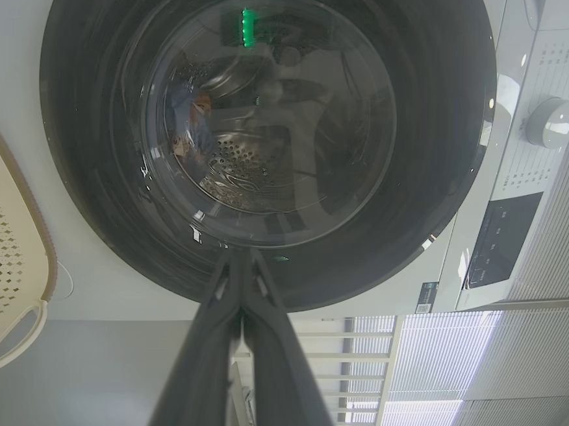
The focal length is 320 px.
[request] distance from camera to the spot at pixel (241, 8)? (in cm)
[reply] about 30.5 centimetres
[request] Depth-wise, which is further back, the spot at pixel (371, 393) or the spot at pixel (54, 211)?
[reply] the spot at pixel (371, 393)
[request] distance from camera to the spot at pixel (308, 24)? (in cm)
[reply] about 32.0 centimetres
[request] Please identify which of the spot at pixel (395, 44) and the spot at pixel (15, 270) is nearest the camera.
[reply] the spot at pixel (395, 44)
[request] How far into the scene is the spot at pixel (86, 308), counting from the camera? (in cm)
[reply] about 50.0 centimetres
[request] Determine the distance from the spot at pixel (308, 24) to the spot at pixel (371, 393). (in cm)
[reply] about 208.1 centimetres
